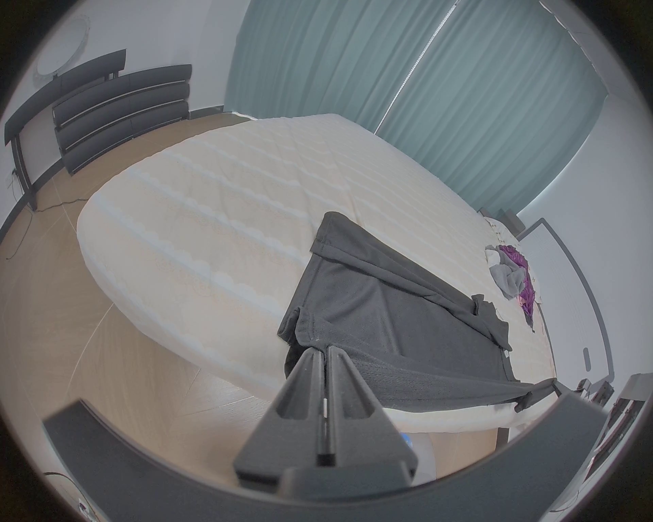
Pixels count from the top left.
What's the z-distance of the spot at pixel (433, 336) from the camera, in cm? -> Approximately 23.6 centimetres.
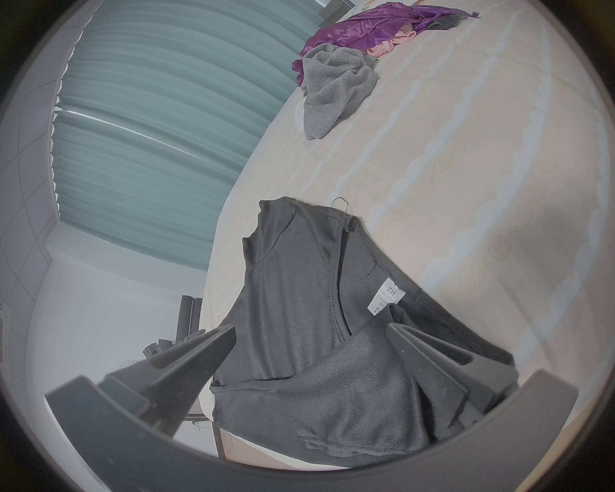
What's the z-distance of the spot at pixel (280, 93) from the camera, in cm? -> Approximately 104.8 centimetres.
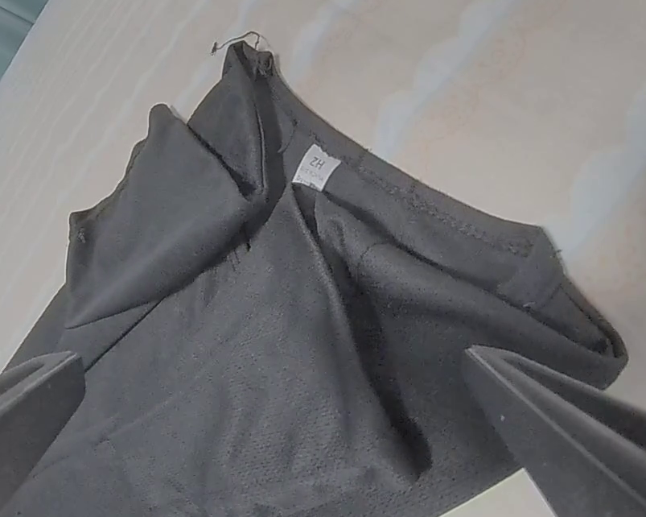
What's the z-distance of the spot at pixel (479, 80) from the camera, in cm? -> Approximately 14.5 centimetres.
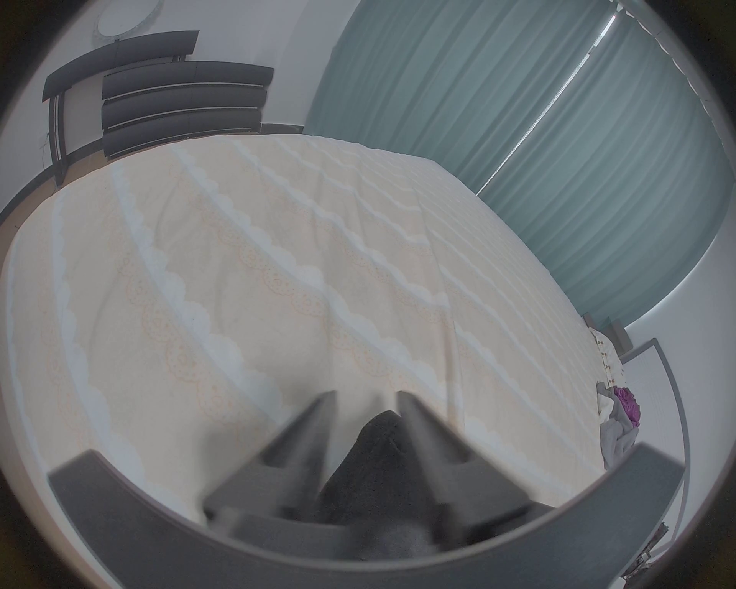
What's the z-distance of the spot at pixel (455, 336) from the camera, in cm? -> Approximately 17.9 centimetres.
